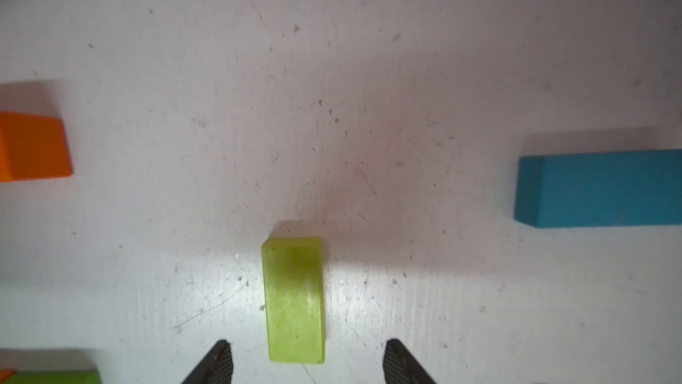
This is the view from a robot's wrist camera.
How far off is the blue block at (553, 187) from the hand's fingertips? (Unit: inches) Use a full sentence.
Measured at the fingertips, my distance to the blue block at (553, 187) is 5 inches.

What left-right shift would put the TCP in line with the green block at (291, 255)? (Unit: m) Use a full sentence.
Lining my fingers up with the green block at (291, 255) takes a sideways move of 0.01 meters left.

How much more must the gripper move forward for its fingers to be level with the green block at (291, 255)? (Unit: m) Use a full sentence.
The forward offset of the green block at (291, 255) from the gripper's fingertips along the gripper's pointing direction is 0.04 meters.

